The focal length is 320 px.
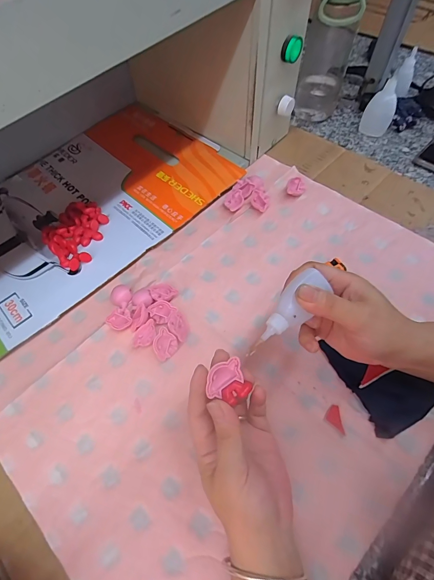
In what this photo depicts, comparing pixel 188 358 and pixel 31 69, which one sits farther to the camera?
pixel 188 358

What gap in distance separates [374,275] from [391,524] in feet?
0.87

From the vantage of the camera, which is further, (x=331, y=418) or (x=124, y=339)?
(x=124, y=339)

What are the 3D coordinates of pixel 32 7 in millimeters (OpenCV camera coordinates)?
(-127, -190, 216)

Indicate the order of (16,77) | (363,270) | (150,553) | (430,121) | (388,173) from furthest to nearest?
1. (430,121)
2. (388,173)
3. (363,270)
4. (150,553)
5. (16,77)

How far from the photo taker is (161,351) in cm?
36.3

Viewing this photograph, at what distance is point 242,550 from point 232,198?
1.364 ft

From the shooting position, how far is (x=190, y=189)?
0.49 m

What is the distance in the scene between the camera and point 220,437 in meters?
0.24

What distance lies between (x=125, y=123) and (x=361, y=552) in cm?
67.8

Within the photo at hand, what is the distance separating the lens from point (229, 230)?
46.6cm

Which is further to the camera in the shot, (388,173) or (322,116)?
(322,116)

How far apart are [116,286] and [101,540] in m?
0.28

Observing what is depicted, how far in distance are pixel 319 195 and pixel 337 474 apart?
0.37 m

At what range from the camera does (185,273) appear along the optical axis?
0.43m

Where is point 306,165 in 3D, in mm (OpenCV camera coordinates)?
(138, -197, 539)

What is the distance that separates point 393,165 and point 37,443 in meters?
0.63

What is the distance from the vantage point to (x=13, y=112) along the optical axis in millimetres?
236

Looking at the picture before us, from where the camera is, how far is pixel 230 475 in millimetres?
228

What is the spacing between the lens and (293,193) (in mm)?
495

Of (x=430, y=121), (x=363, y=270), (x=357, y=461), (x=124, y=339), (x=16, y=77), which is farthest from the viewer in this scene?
(x=430, y=121)

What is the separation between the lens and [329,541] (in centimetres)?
28.0

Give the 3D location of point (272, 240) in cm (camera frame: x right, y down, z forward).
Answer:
(7.4, -6.6, 45.9)
